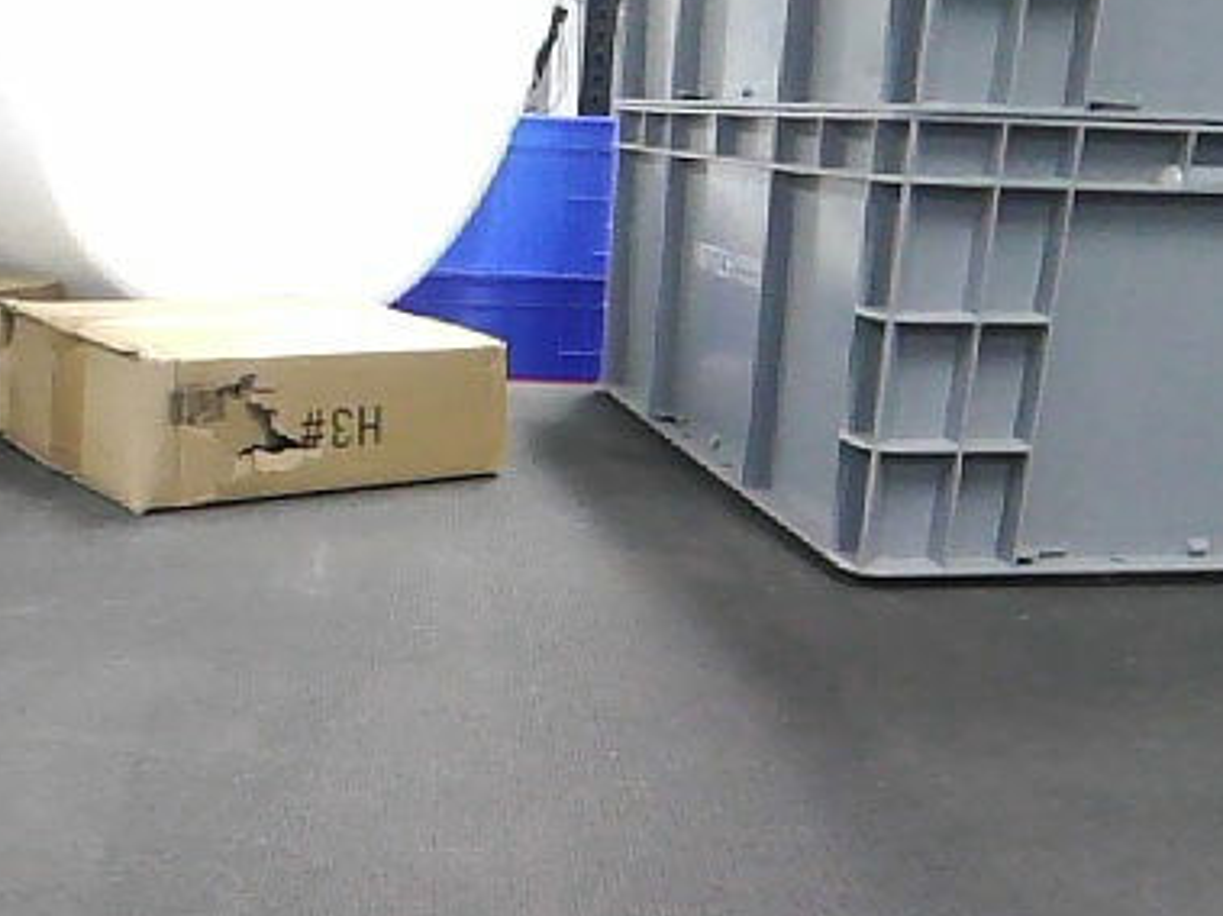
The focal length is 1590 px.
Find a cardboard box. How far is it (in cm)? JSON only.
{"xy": [162, 401], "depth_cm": 88.4}
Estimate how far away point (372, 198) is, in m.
1.29
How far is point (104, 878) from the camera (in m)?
0.49
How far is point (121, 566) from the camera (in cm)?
80.2
